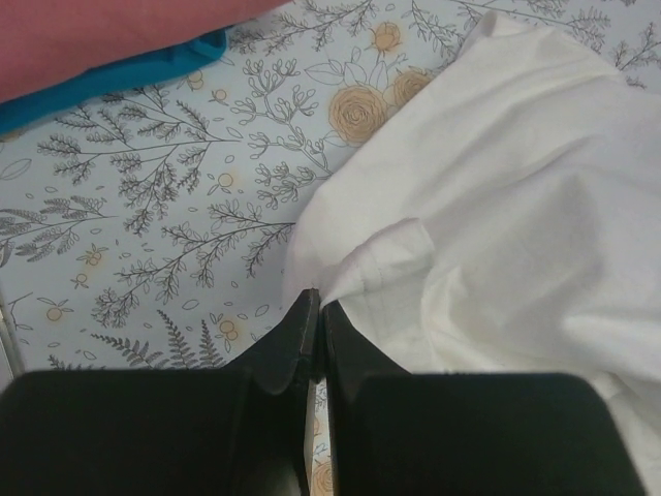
Which is nearer to the camera, would you say: the spot at pixel 54,290 or the spot at pixel 103,411?
1: the spot at pixel 103,411
2: the spot at pixel 54,290

1

What depth does the camera see the spot at pixel 478,112 at?
1: 10.0 inches
2: 4.8 inches

1

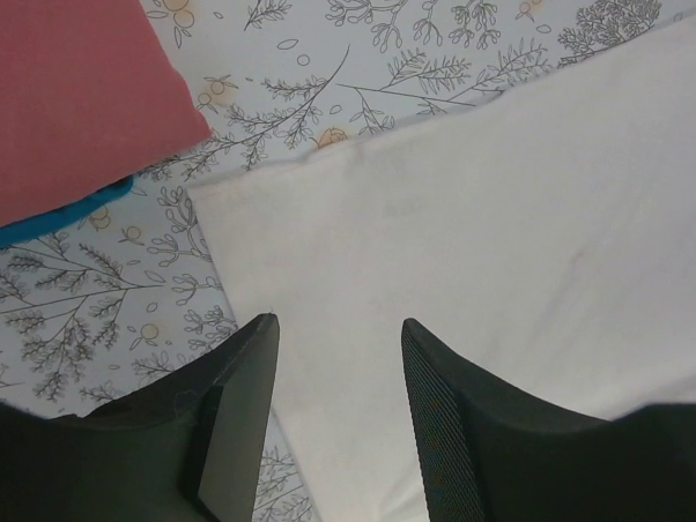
Which is nearer to the camera, would you say: the spot at pixel 36,260 or the spot at pixel 473,265?
1: the spot at pixel 473,265
2: the spot at pixel 36,260

2

What depth does the camera see the spot at pixel 580,332 at?
1: 7.7 inches
2: 11.8 inches
3: 3.3 inches
4: 5.1 inches

2

